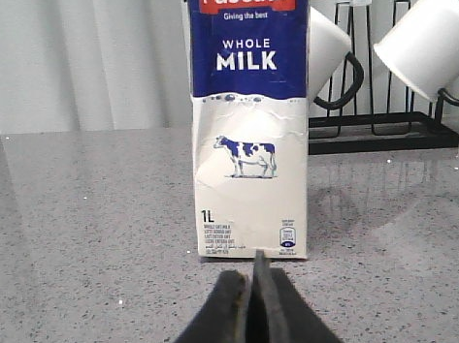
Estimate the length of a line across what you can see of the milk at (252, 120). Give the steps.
Physical size ≈ 6.9 cm
Endpoints: (193, 120), (307, 120)
Size in the image = 307 − 193 = 114 px
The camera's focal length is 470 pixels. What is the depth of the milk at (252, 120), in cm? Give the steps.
Depth = focal length × physical size ÷ size in the image = 470 × 6.9 ÷ 114 = 28.4 cm
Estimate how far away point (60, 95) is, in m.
0.705
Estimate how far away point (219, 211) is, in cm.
31.0
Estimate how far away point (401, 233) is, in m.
0.353
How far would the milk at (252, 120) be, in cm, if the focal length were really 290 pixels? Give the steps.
Depth = focal length × physical size ÷ size in the image = 290 × 6.9 ÷ 114 = 17.6 cm
